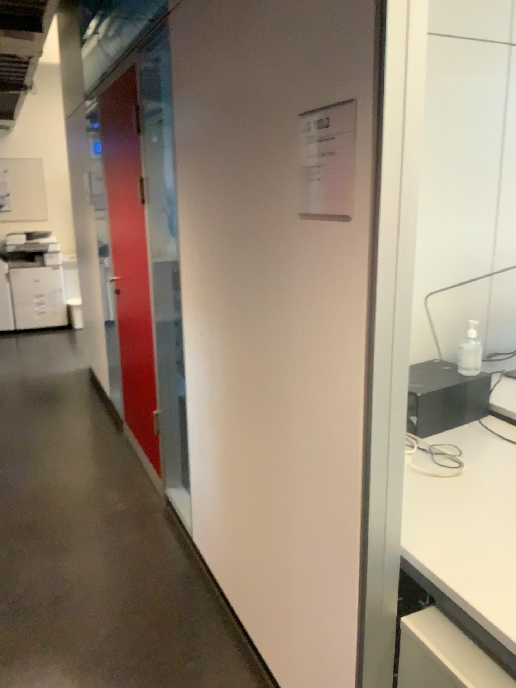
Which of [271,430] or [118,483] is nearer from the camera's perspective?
[271,430]

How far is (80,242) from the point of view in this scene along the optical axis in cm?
420

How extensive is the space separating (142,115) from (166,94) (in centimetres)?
42

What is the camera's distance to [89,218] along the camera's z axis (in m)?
4.05

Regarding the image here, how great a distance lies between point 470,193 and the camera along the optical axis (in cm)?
259

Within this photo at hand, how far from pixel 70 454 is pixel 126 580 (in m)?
1.36

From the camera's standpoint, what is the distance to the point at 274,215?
1396 mm

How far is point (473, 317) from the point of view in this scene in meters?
2.63

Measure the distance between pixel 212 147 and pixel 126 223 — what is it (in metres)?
1.26

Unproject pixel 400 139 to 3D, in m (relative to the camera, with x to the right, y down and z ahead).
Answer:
(0.26, -0.36, 1.05)

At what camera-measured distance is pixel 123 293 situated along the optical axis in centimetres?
308

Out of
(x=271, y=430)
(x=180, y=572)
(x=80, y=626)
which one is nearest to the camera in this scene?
(x=271, y=430)

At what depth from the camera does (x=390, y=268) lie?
1.09m

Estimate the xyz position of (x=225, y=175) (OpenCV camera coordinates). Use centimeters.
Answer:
(-9, -46, 166)

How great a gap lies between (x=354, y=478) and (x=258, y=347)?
1.65ft

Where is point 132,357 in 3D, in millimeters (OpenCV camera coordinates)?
(-680, 114, 3137)

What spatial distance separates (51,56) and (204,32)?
2.06 m

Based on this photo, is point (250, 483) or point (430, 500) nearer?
point (430, 500)

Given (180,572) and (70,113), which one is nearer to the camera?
(180,572)

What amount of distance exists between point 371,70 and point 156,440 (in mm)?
2343

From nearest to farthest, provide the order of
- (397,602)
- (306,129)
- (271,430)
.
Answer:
(306,129)
(397,602)
(271,430)

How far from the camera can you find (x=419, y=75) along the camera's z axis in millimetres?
1053

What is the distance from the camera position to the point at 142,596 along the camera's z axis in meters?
2.28
